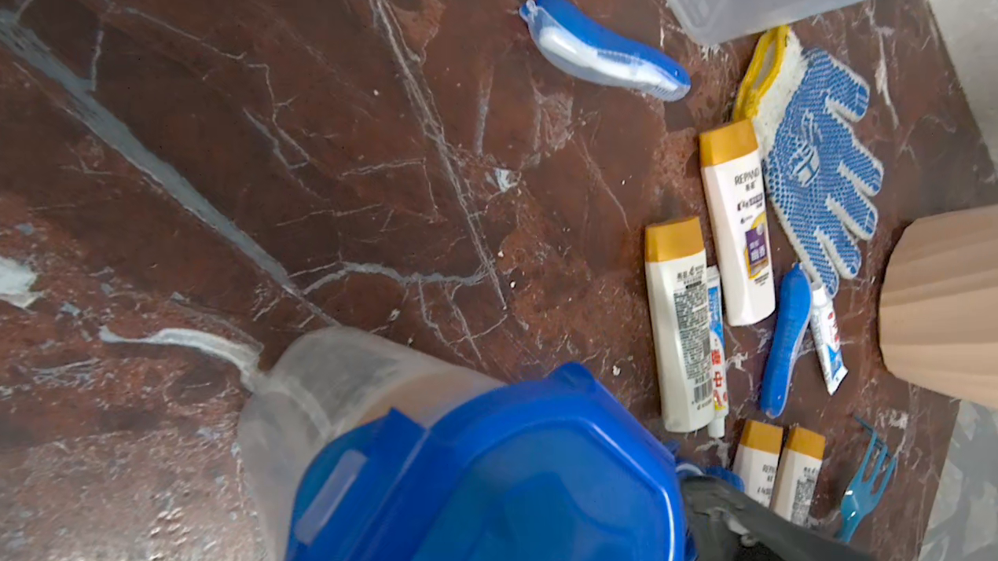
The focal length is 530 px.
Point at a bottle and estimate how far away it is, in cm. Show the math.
Pixel: (730, 146)
Edges: (724, 126), (757, 321)
Span in pixels = sqrt((757 - 724)^2 + (321 - 126)^2) = 198 px
Physical span ≈ 11.8 cm
Depth = focal length * physical span / span in pixels = 530 * 11.8 / 198 = 31.6 cm
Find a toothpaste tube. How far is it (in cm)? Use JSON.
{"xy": [824, 320], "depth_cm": 42.2}
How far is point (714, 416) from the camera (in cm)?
34.9
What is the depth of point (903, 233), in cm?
51.6
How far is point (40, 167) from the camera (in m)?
0.158
